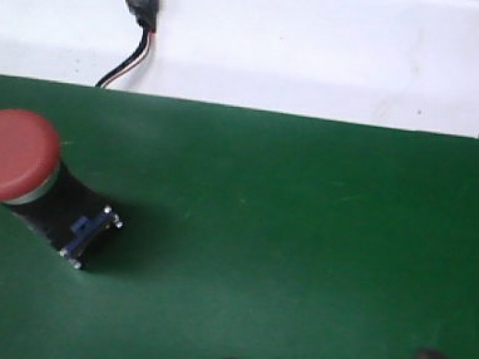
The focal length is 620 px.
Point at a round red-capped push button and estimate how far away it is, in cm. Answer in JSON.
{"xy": [8, 151], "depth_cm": 21.9}
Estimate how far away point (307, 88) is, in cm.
41.1
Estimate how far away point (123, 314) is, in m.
0.280
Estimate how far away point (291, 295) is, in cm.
28.4
